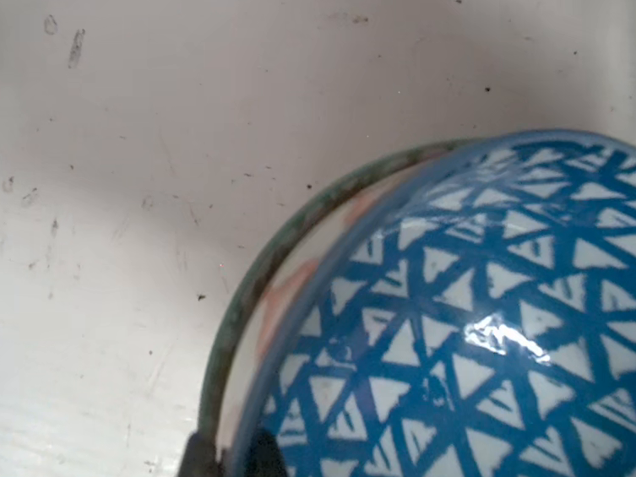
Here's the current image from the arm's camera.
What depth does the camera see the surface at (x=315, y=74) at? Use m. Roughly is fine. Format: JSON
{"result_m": 0.17}
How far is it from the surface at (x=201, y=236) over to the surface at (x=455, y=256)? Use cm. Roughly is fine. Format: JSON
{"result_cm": 7}
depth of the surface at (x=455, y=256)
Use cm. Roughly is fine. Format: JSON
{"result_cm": 15}
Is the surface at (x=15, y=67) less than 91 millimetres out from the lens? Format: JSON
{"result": false}
